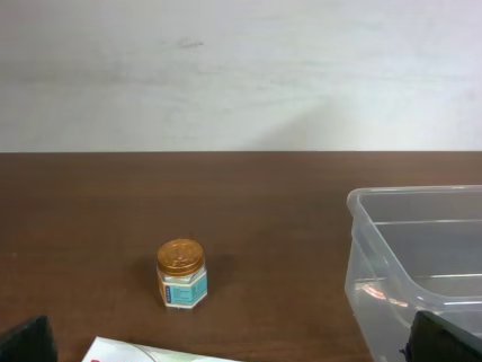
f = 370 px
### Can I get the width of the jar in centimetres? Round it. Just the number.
4

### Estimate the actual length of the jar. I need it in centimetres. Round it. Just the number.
6

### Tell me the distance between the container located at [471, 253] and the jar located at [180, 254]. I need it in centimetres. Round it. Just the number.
28

